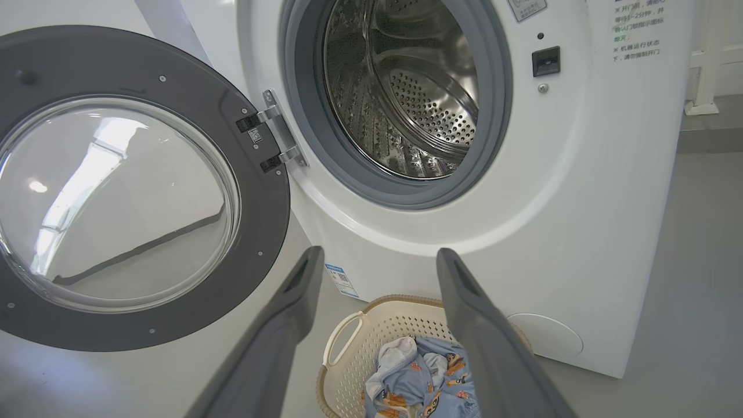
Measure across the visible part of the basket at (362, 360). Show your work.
Real size: about 22.9 cm
Edges: (317, 399), (434, 299)
Apparent size = sqrt((434 - 317)^2 + (399 - 299)^2) = 154 px
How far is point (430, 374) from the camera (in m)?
0.444
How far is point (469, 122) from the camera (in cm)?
62.7
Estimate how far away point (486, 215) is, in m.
0.366
